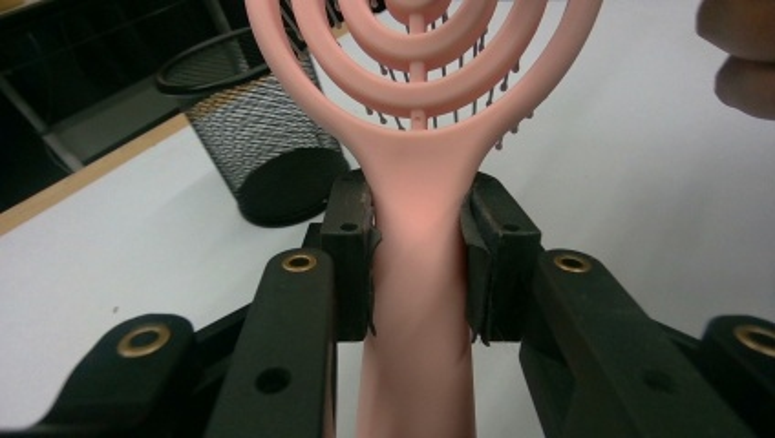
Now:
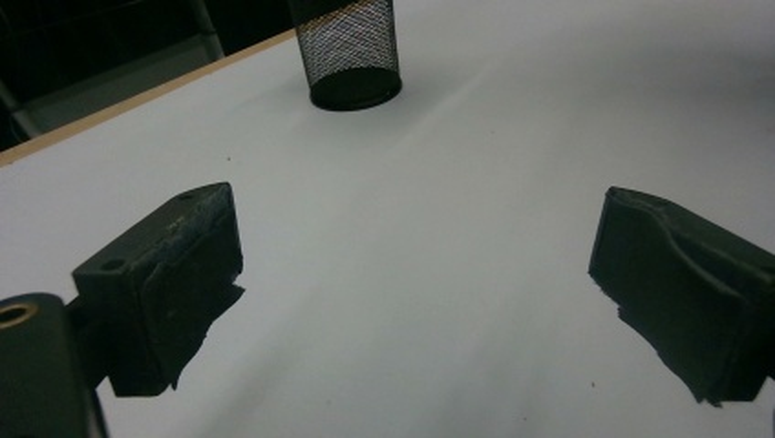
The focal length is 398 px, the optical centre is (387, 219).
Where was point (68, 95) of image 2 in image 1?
[96, 113]
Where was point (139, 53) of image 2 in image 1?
[162, 65]
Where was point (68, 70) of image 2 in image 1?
[95, 88]
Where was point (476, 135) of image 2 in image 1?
hidden
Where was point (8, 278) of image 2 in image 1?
out of view
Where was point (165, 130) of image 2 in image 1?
[77, 242]
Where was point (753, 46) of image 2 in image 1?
out of view
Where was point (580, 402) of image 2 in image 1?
out of view
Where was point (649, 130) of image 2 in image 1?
[682, 305]
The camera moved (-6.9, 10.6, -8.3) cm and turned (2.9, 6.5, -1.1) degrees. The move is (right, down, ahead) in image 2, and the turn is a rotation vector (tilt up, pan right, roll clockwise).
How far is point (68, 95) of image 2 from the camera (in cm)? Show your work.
In image 1: (96, 113)
Lens distortion: small
Without the rotation = (96, 113) rotated by (-2.9, -6.5, 1.1) degrees = (27, 119)
Parallax in x = 27 - 68 = -41 px
Pixels from centre = 27 - 387 = -360 px
Depth = (focal length * move right - pixels from centre * move ahead) / parallax = (398 * (-6.9) - (-360) * (-8.3)) / (-41) = (-2746.2 - 2988) / (-41) = -5734.2 / (-41) = 139.9 cm
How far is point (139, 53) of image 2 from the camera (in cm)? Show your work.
In image 1: (162, 65)
Lens distortion: small
Without the rotation = (162, 65) rotated by (-2.9, -6.5, 1.1) degrees = (106, 72)
Parallax in x = 106 - 139 = -33 px
Pixels from centre = 106 - 387 = -281 px
Depth = (focal length * move right - pixels from centre * move ahead) / parallax = (398 * (-6.9) - (-281) * (-8.3)) / (-33) = (-2746.2 - 2332.3) / (-33) = -5078.5 / (-33) = 153.9 cm
